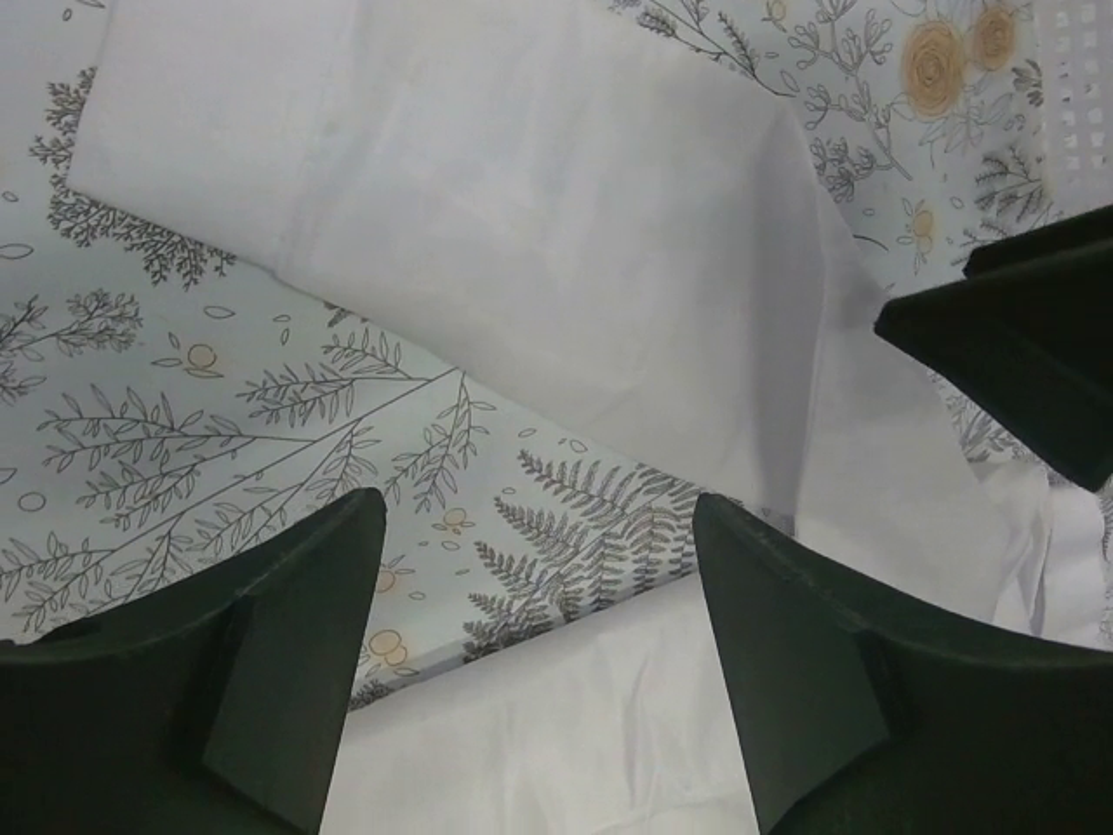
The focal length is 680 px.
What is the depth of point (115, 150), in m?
0.184
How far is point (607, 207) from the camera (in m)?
0.247
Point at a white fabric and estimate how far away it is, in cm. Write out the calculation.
Position in the image: (524, 181)
Opposite edges: (512, 396), (681, 49)
Size in the image = √((681 − 512)² + (396 − 49)²) = 386 px
Actual size ≈ 14.0 cm
Depth = focal length × actual size ÷ size in the image = 680 × 14.0 ÷ 386 = 24.7 cm
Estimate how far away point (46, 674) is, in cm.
5.0
